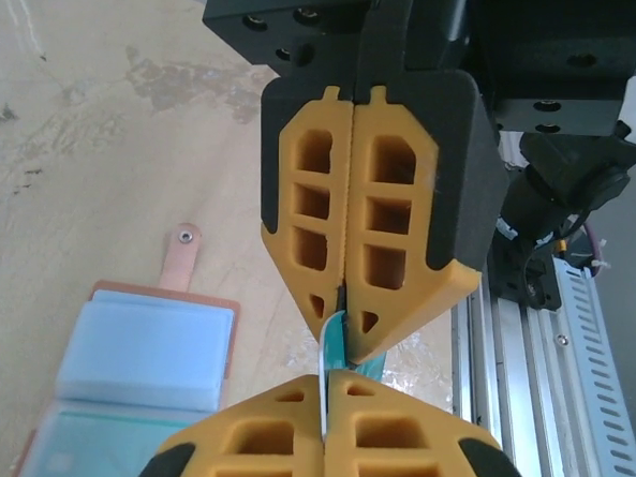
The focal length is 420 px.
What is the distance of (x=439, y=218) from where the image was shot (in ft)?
0.280

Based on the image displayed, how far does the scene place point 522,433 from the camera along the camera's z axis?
31.5 centimetres

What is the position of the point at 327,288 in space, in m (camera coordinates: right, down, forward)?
(0.002, 0.012, 0.103)

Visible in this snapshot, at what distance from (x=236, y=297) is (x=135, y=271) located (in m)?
0.078

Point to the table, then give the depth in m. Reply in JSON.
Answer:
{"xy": [88, 122], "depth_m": 0.392}

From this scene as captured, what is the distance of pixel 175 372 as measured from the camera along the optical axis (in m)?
0.269

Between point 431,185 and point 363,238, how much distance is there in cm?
2.0

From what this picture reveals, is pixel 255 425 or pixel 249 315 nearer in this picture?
pixel 255 425

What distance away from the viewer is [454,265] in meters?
0.086

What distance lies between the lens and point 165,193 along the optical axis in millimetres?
366

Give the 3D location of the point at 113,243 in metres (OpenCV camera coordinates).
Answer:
(-0.160, 0.004, 0.324)

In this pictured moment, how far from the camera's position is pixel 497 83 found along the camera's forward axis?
111 mm

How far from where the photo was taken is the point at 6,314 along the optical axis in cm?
27.4

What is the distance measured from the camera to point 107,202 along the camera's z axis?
13.61 inches

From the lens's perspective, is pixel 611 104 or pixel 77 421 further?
pixel 77 421

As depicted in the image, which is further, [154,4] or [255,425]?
[154,4]

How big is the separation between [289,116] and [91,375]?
0.763ft

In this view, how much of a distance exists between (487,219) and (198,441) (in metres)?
0.083
